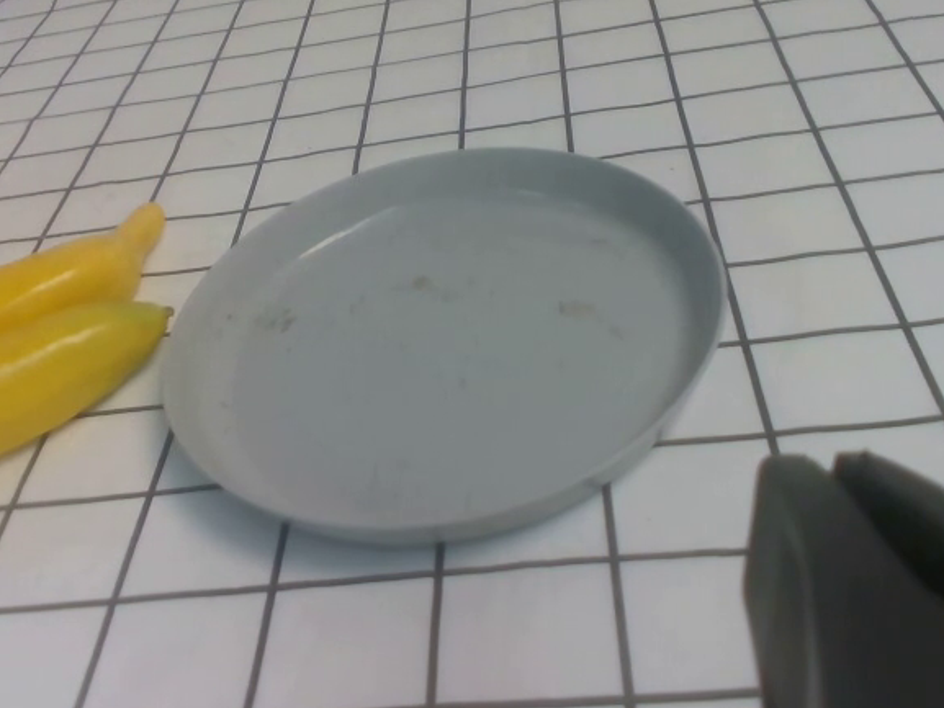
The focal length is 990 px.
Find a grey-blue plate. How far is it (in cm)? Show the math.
Pixel: (457, 339)
Endpoints: (164, 390), (722, 304)
Size in pixels = √((722 - 164)² + (390 - 304)²) = 565 px
Actual size ≈ 19.0 cm
Depth = focal length · actual size / size in pixels = 990 · 19.0 / 565 = 33.3 cm
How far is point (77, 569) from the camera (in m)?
0.314
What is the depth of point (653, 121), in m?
0.441
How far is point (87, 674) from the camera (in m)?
0.285
